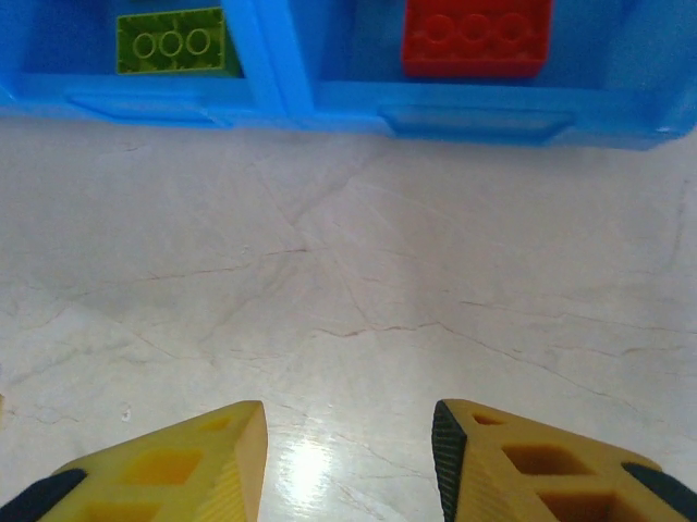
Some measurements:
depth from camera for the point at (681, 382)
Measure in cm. 20.6 centimeters
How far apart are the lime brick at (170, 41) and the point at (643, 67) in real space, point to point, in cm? 22.4 centimeters
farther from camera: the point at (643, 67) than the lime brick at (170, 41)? No
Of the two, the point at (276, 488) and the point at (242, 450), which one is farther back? The point at (276, 488)
